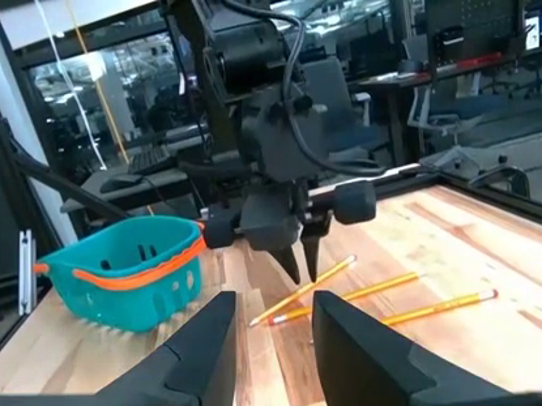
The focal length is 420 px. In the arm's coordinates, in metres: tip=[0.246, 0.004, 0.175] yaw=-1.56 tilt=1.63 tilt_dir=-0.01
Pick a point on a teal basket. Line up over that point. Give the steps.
Teal basket: at (124, 276)
Spot straight below the gripper: below the image
Error right in the image ~ -0.161 m
Error up in the image ~ 0.334 m
Image right, in the arm's axes = (cos(yaw), sin(yaw)) = (cos(-1.56), sin(-1.56)) = (0.011, -1.000)
Image up, in the arm's axes = (-sin(yaw), cos(yaw)) = (1.000, 0.011)
Move = error right * image right + error up * image up = -0.161 * (0.011, -1.000) + 0.334 * (1.000, 0.011) = (0.332, 0.165) m
Target = tip + move = (0.246, 0.004) + (0.332, 0.165) = (0.578, 0.169) m
Distance to move = sqrt(0.332**2 + 0.165**2) = 0.371 m
Lined up before the move (within 0.02 m)? 0.371 >= 0.02, so no
